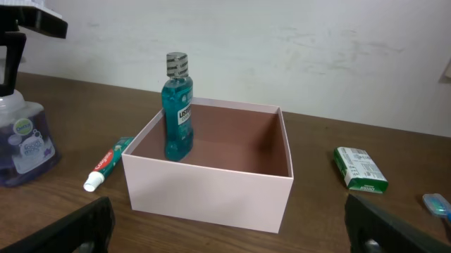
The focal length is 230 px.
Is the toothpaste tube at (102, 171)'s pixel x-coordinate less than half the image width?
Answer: Yes
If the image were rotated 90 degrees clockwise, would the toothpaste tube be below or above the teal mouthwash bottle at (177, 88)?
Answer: Above
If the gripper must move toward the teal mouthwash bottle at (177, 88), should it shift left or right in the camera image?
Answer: Left
